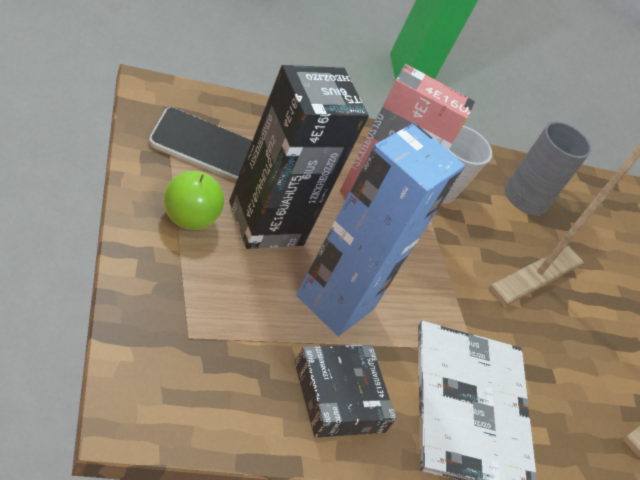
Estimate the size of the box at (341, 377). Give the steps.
Actual size ≈ 9.0 cm
Edges: (333, 346), (356, 434)
Size in pixels = √((356 − 333)² + (434 − 346)²) = 91 px
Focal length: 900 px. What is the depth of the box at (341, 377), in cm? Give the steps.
Distance from the camera = focal length × actual size / size in pixels = 900 × 9.0 / 91 = 89.0 cm
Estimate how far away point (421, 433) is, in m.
0.904
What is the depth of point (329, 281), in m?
0.927
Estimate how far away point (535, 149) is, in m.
1.159
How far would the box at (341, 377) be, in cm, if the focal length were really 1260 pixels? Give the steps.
Distance from the camera = focal length × actual size / size in pixels = 1260 × 9.0 / 91 = 124.6 cm
